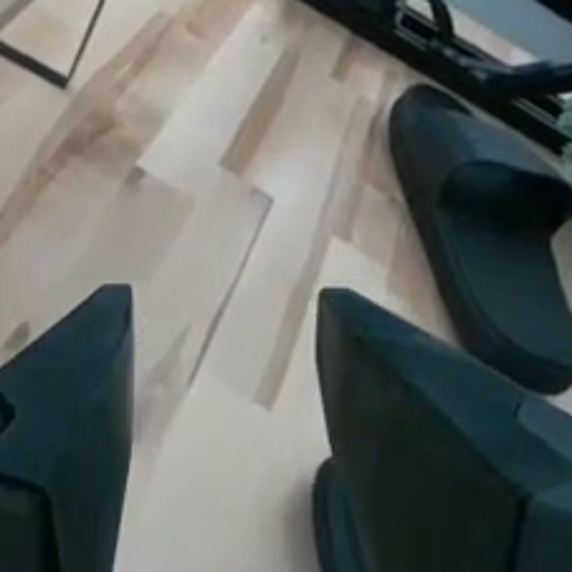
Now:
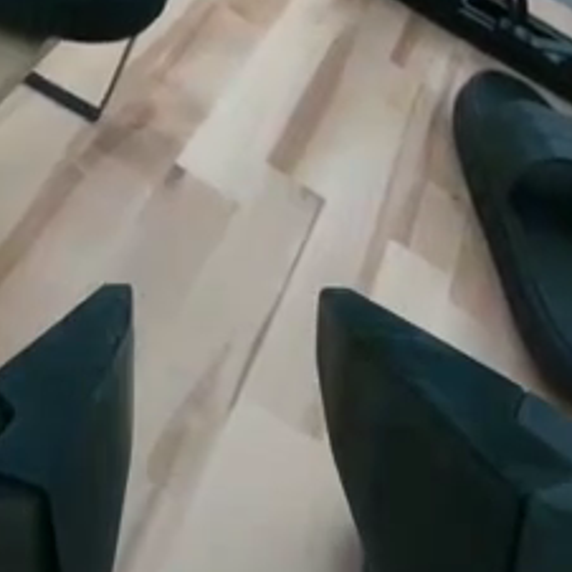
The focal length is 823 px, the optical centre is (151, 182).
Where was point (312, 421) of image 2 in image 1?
[266, 394]
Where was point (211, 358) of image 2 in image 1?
[173, 337]
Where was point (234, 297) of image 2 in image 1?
[192, 284]
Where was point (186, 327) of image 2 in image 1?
[149, 310]
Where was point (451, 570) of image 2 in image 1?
on the gripper
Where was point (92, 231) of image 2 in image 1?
[61, 224]
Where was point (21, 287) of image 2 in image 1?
out of view
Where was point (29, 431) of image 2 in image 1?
on the gripper
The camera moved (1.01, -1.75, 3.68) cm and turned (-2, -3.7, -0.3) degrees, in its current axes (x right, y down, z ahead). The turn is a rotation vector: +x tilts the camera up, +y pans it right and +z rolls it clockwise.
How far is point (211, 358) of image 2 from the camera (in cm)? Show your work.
Same point in image 1: (173, 337)
Lens distortion: small
Without the rotation = (173, 337) rotated by (2, 3.7, 0.3) degrees = (225, 308)
Shift in y = 308 − 358 = -50 px
Pixels from centre = 308 − 182 = 126 px
Depth = (focal length × move down − pixels from centre × move ahead) ÷ shift = (823 × (-1.75) − 126 × 3.68) ÷ (-50) = (-1440.25 − 463.68) ÷ (-50) = -1903.93 ÷ (-50) = 38.1 cm
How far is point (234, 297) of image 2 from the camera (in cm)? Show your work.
Same point in image 1: (192, 284)
Lens distortion: small
Without the rotation = (192, 284) rotated by (2, 3.7, 0.3) degrees = (245, 256)
Shift in y = 256 − 297 = -41 px
Pixels from centre = 256 − 182 = 74 px
Depth = (focal length × move down − pixels from centre × move ahead) ÷ shift = (823 × (-1.75) − 74 × 3.68) ÷ (-41) = (-1440.25 − 272.32) ÷ (-41) = -1712.57 ÷ (-41) = 41.8 cm
